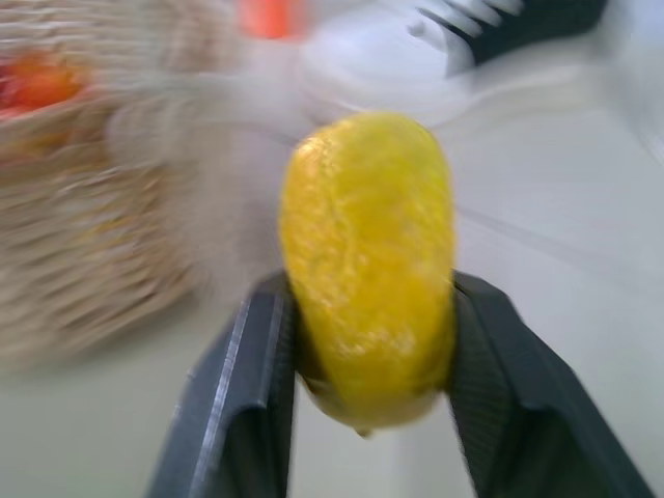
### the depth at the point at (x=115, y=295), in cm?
approx. 15.2 centimetres

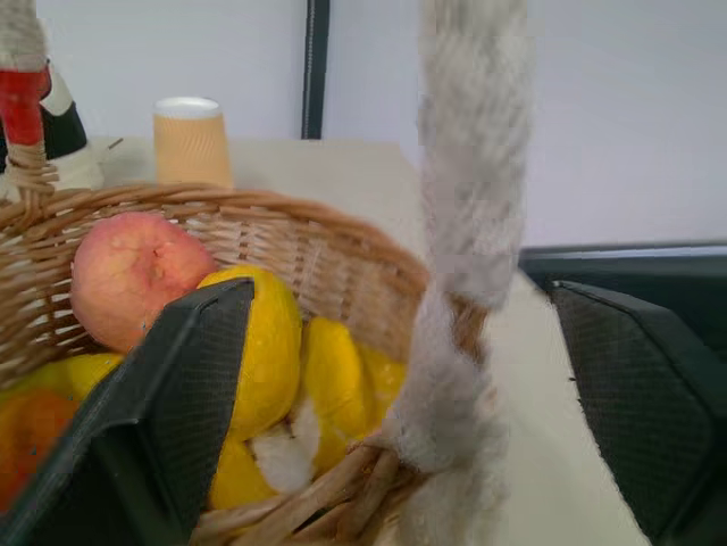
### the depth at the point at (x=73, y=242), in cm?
approx. 22.0 centimetres

